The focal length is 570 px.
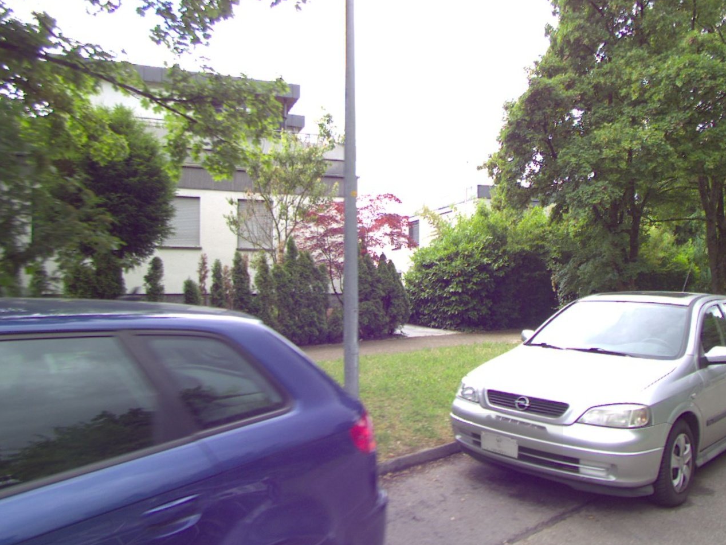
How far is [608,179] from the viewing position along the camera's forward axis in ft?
37.1

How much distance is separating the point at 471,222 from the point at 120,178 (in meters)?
12.0

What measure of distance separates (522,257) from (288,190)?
7.53m

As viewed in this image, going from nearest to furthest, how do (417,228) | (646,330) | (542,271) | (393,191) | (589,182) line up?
(646,330), (589,182), (393,191), (542,271), (417,228)

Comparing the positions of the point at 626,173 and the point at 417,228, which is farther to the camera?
the point at 417,228

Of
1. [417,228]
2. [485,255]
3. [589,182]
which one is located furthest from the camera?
[417,228]

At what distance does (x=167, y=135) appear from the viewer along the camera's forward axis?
24.5 feet

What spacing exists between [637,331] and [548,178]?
33.5 ft

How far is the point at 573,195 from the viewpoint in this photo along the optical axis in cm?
1186

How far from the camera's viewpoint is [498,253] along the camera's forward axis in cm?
1677

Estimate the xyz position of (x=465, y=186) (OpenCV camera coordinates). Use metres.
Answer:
(4.65, -3.75, 25.82)

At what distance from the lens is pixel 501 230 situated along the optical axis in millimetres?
17147

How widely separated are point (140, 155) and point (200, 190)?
7115mm

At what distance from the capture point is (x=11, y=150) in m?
3.96

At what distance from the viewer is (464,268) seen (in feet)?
51.9

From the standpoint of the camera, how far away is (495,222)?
16829mm

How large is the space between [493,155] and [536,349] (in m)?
10.0

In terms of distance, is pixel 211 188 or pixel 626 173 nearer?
pixel 626 173

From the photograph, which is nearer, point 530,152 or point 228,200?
point 530,152

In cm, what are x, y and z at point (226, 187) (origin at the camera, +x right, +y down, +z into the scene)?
(-419, -249, 1738)

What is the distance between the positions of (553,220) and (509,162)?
347 centimetres

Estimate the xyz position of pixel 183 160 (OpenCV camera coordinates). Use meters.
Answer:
(-2.36, -1.41, 7.46)

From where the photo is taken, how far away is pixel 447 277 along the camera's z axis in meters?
16.3
